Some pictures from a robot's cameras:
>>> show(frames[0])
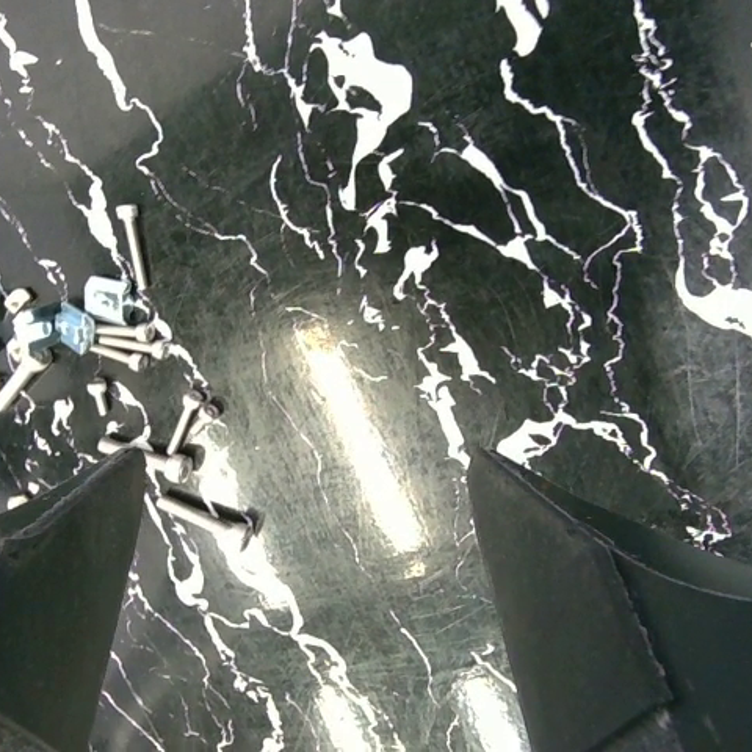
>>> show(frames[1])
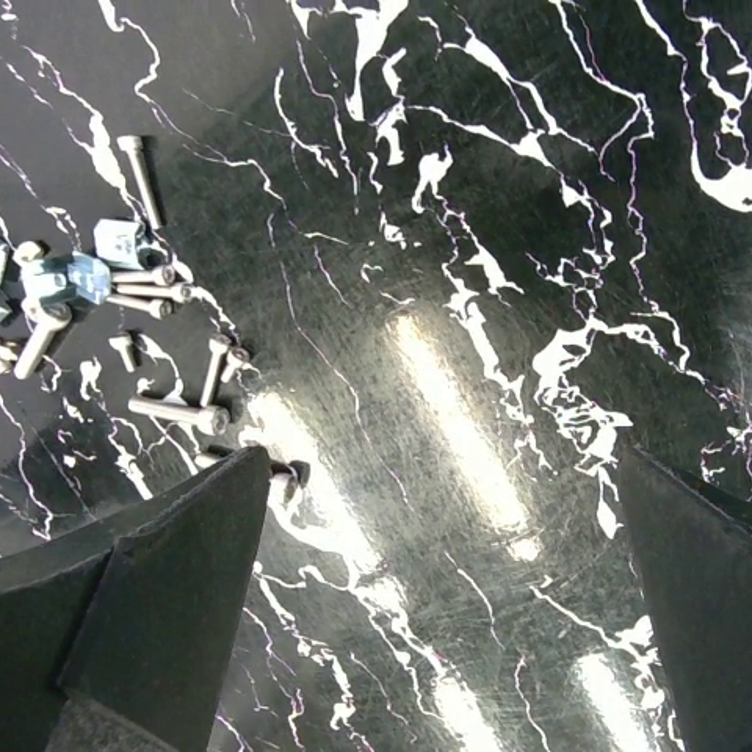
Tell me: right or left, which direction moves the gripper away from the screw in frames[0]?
right
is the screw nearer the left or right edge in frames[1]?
left
